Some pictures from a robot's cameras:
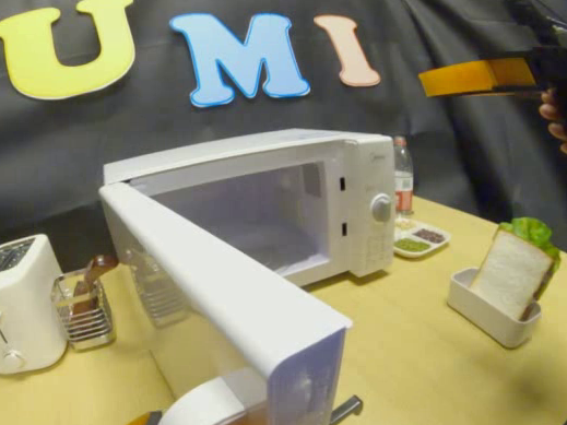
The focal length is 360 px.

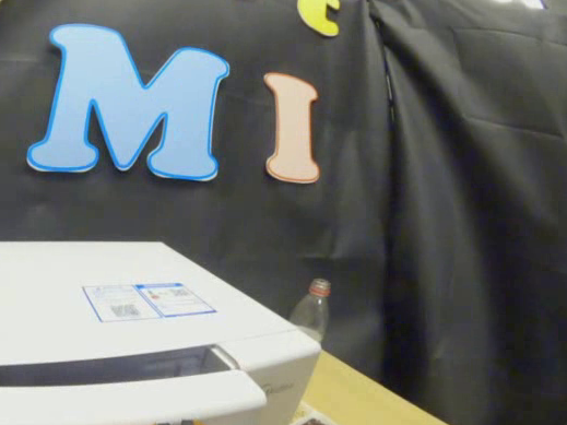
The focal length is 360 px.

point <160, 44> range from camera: 23 inches
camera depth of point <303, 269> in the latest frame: 34 inches
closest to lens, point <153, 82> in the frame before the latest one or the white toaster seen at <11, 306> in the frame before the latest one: the white toaster seen at <11, 306> in the frame before the latest one
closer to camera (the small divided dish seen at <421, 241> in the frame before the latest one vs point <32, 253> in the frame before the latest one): point <32, 253> in the frame before the latest one
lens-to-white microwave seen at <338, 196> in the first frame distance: 23 inches
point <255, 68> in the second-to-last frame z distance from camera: 36 inches
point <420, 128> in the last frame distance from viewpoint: 41 inches
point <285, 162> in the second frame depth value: 32 inches
